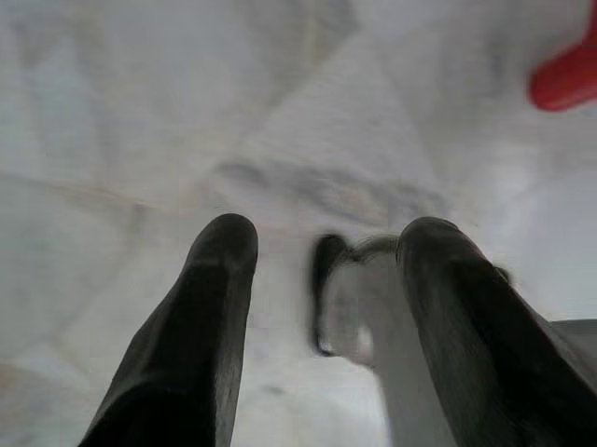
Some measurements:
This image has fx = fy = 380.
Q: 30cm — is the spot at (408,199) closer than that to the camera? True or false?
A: False.
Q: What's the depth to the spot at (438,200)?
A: 62.8cm.
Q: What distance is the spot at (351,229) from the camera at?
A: 62.9cm.
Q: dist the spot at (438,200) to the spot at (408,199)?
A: 5.2cm.
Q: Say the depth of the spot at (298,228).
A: 62.8cm.
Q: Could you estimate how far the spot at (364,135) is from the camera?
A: 61.9cm.
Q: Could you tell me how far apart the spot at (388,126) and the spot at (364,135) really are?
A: 4.3cm.
